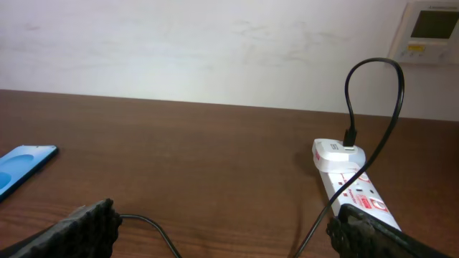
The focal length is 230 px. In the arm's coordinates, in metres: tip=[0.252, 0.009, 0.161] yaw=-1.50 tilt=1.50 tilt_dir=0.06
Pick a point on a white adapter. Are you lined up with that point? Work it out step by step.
White adapter: at (337, 153)
Spot straight below the gripper: below the image
Offset right in the image ≈ 0.166 m
Offset up in the image ≈ 0.219 m
Image right, in the arm's axes = (cos(yaw), sin(yaw)) = (cos(-1.50), sin(-1.50)) = (0.071, -0.997)
Image up, in the arm's axes = (-sin(yaw), cos(yaw)) = (0.997, 0.071)
Move = offset right * image right + offset up * image up = 0.166 * (0.071, -0.997) + 0.219 * (0.997, 0.071) = (0.230, -0.150) m
Target = tip + move = (0.252, 0.009) + (0.230, -0.150) = (0.482, -0.141) m
Distance to move = sqrt(0.230^2 + (-0.150)^2) = 0.275 m
Lined up (within 0.02 m)? 0.275 >= 0.02, so no
